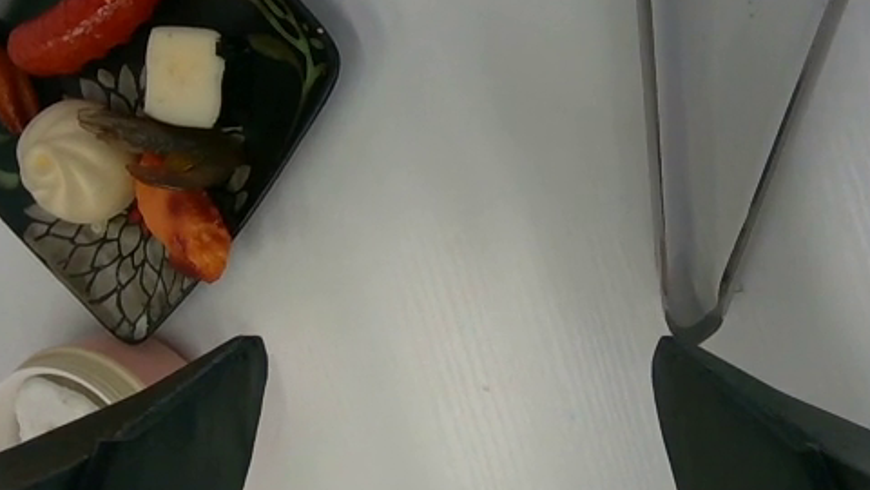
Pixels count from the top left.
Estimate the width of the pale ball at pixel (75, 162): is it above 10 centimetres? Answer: No.
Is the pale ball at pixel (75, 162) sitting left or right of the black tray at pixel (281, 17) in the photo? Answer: Left.
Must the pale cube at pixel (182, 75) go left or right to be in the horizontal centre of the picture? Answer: Right.
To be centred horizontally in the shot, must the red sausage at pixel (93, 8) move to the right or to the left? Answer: Right.
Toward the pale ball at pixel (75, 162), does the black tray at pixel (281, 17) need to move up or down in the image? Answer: Down.
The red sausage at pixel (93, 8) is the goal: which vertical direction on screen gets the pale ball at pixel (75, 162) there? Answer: Up.
